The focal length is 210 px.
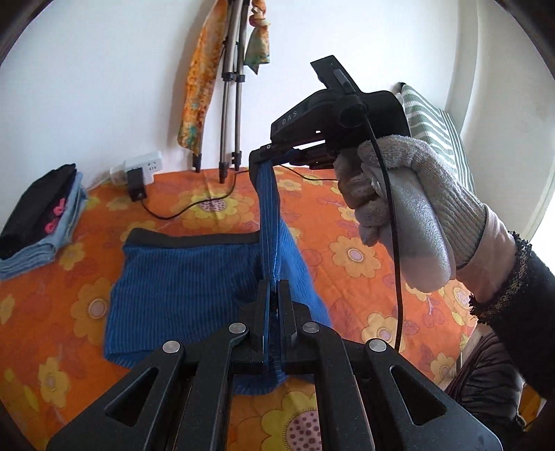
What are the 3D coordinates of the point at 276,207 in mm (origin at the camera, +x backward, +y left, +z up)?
(-188, -3, 20)

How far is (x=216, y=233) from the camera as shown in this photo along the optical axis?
13.67 inches

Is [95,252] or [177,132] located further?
[177,132]

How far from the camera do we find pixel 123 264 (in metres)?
0.26

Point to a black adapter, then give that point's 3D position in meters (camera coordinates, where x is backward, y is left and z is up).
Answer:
[137,177], at (-0.370, 0.285, 0.110)

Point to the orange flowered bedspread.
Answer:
[364, 250]

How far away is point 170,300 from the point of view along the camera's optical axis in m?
0.22

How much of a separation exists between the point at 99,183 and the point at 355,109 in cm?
58.9

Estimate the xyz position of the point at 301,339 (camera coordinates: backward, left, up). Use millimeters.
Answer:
(-73, -11, -42)

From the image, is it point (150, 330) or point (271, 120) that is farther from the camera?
point (271, 120)

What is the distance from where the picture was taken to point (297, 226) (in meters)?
0.40

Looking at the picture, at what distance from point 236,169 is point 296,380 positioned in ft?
1.65

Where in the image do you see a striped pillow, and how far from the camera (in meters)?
(433, 128), 0.559 meters

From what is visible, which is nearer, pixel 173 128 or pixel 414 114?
pixel 173 128

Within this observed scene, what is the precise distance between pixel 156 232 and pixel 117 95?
13.93 inches

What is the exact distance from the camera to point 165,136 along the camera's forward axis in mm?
437

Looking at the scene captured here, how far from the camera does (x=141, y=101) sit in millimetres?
353

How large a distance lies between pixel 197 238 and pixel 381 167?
27.9 cm

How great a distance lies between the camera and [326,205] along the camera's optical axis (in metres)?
0.49

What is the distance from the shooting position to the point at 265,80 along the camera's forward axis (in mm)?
444
